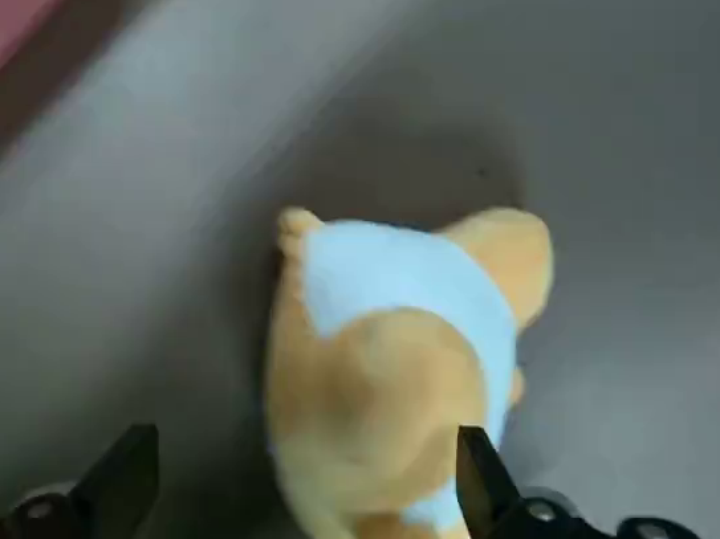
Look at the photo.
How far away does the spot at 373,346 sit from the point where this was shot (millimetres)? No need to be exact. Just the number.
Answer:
177
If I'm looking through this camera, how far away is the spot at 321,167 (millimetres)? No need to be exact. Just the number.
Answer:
267
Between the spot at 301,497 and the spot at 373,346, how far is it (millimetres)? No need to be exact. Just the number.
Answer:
107
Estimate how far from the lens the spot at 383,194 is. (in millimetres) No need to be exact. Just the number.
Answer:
272
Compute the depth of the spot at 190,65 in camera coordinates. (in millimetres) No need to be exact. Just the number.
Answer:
248
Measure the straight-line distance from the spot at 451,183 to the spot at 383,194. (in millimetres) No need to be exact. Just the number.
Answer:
35
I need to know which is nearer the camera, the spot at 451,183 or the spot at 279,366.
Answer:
spot at 279,366
